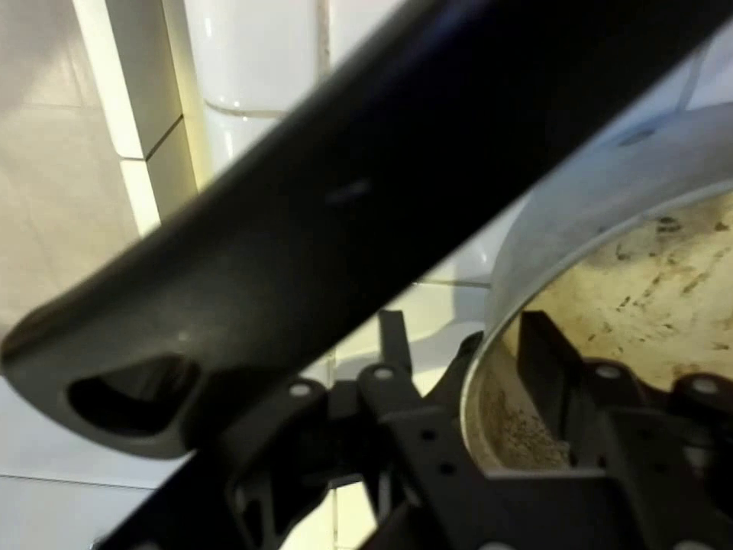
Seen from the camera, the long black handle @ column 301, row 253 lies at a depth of 0.072 meters.
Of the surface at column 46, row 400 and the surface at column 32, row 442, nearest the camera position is the surface at column 46, row 400.
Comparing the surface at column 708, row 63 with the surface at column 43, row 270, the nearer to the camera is the surface at column 708, row 63.
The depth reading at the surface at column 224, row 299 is 0.077 meters.
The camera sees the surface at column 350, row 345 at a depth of 0.243 meters.
